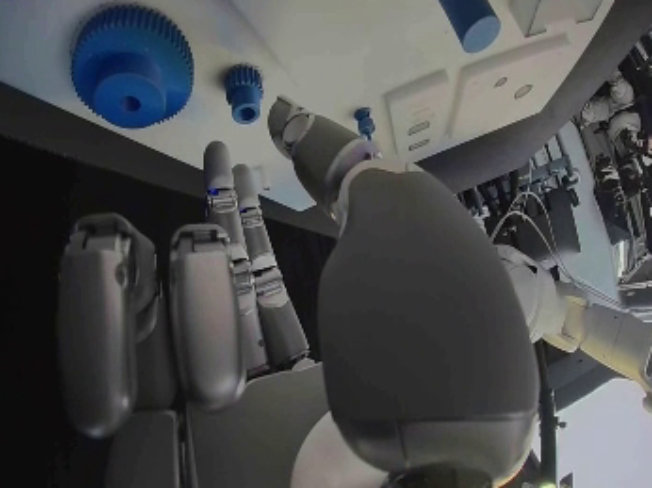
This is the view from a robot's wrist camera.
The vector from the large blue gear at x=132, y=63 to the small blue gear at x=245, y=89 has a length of 5.7 cm.
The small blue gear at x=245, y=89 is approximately 1.9 cm in width.
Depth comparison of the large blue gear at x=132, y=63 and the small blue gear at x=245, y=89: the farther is the small blue gear.
